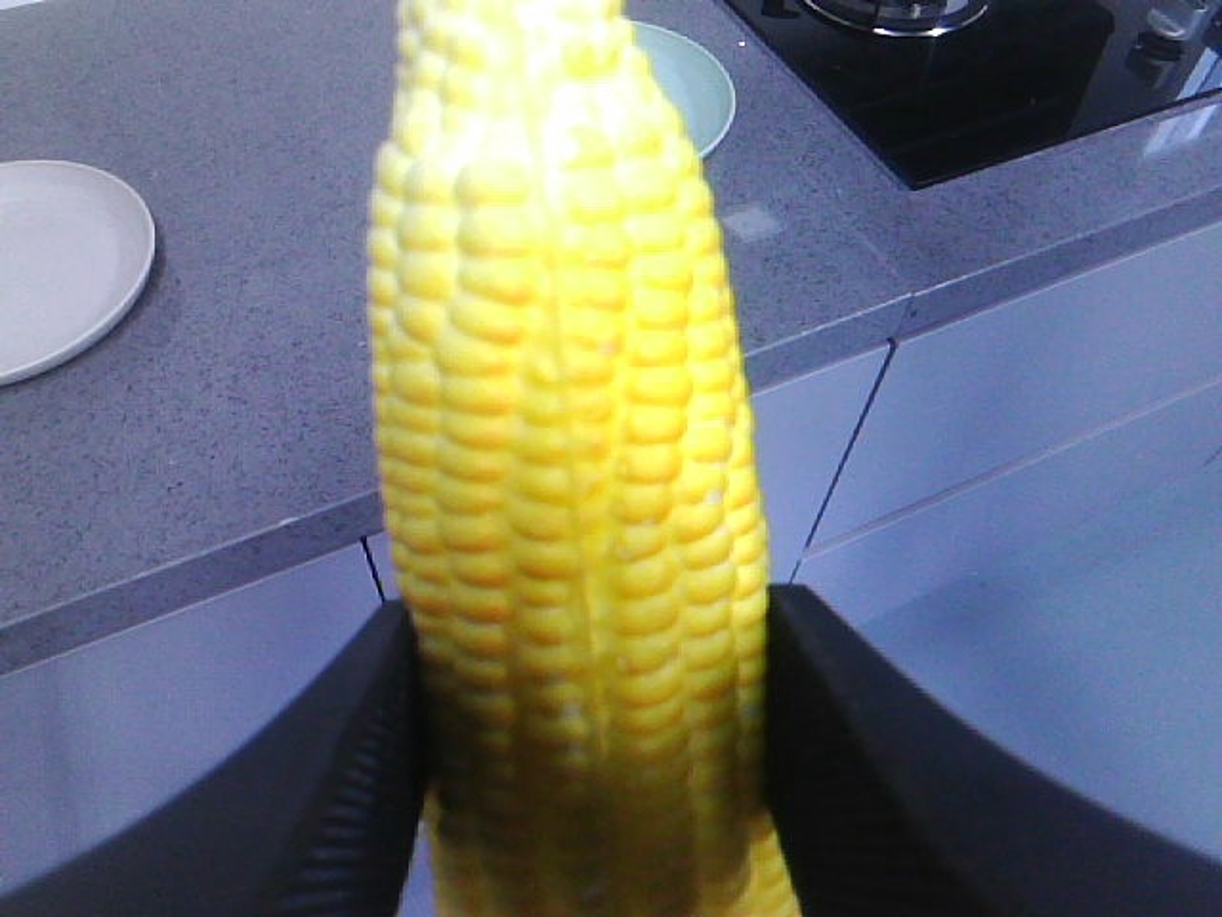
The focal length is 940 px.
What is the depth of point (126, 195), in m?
0.60
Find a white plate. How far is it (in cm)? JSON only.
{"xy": [73, 224], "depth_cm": 60.4}
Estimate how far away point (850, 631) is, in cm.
9.9
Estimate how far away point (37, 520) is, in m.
0.49
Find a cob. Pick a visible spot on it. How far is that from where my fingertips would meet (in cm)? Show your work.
Where the fingertips would meet: pixel (594, 652), depth ≈ 12.0 cm
Cob: pixel (575, 524), depth ≈ 9.2 cm
Ahead = object depth - fingertip depth = 9.2 - 12.0 = -2.8 cm
Right of the fingertips ≈ -0.2 cm
Down from the fingertips ≈ -2.0 cm
Distance = √(ahead² + right² + down²) = √((-2.8)² + (-0.2)² + (-2.0)²) = 3.4 cm
